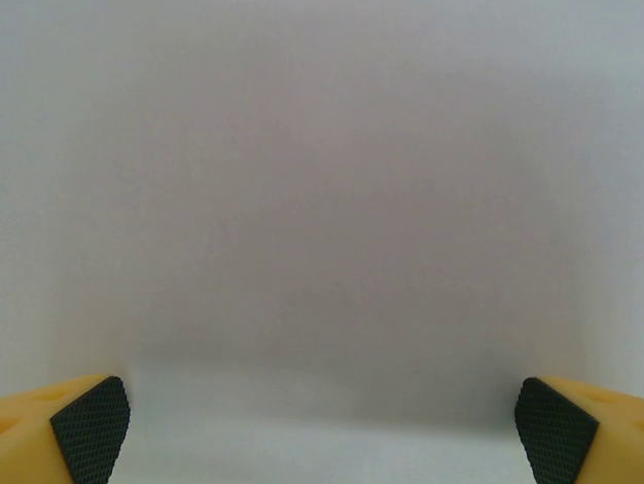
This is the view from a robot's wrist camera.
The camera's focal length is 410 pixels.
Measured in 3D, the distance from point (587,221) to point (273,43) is 7.9 cm.
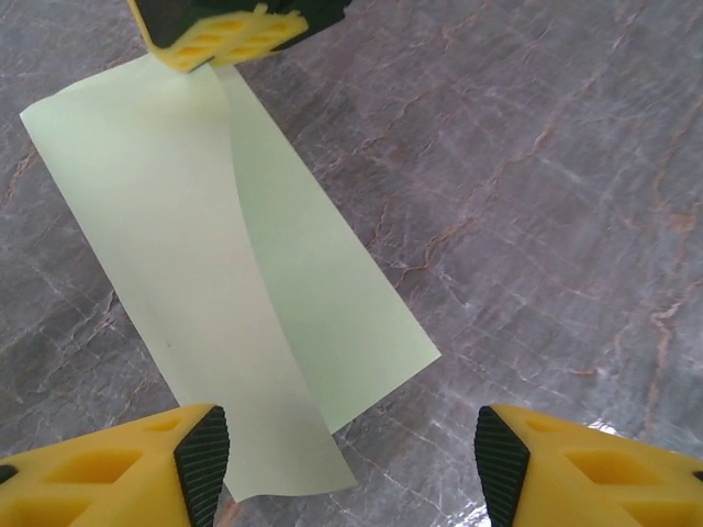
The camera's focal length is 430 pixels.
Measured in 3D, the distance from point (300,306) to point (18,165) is 14.0 cm.
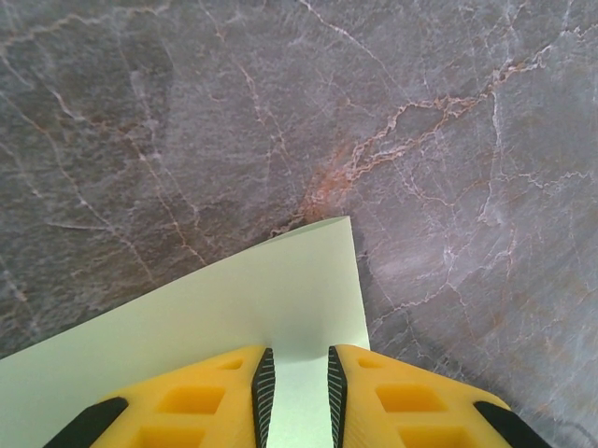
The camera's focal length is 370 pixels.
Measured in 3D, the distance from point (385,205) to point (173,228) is 5.4 cm.
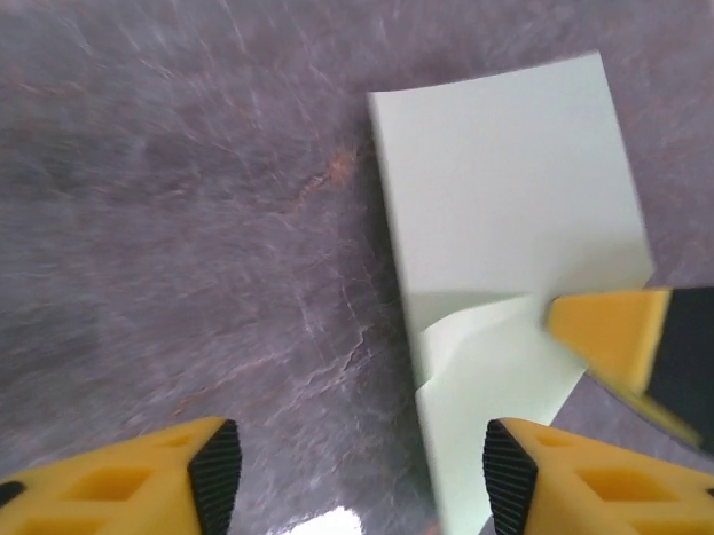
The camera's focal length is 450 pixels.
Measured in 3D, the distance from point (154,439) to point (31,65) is 12.7 cm.
